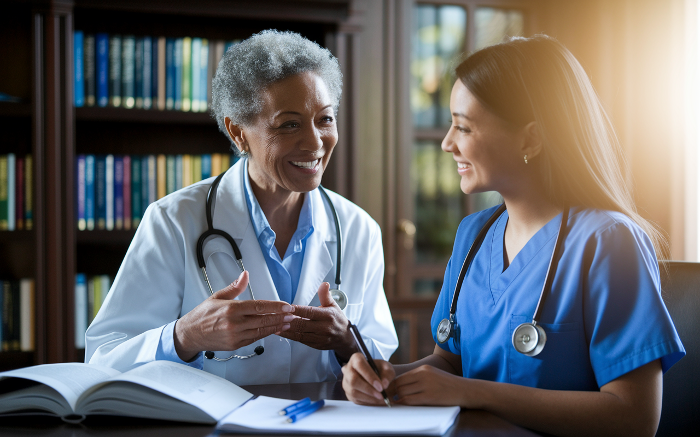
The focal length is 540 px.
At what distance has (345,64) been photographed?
2.38 metres

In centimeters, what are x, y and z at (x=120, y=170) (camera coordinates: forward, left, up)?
(227, 97, 20)

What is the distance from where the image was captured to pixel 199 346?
3.73ft

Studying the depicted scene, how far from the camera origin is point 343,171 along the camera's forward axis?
241cm

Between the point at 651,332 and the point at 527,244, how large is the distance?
29cm

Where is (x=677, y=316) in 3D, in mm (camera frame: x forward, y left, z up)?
(1167, -714, -214)

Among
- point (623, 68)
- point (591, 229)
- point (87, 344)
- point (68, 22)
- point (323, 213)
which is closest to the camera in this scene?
point (591, 229)

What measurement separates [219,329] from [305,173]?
0.53m

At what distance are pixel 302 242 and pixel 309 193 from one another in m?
0.16

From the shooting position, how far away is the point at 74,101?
2197 millimetres

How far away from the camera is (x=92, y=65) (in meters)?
2.23

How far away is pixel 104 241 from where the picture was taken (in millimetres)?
2256

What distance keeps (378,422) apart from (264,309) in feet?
1.11

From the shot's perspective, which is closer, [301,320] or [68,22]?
[301,320]

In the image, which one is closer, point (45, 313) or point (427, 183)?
point (45, 313)

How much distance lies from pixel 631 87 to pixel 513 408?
2.20m

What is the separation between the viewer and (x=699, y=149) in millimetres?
2473

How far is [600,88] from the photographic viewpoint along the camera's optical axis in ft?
8.80

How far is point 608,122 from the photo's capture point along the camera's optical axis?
113 cm

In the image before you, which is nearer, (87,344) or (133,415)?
(133,415)

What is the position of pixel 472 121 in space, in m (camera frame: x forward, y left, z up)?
(1.12, -0.26, 0.20)

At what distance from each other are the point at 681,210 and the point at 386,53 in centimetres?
160

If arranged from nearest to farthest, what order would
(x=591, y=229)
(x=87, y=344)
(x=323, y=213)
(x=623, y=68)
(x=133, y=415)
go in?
(x=133, y=415)
(x=591, y=229)
(x=87, y=344)
(x=323, y=213)
(x=623, y=68)
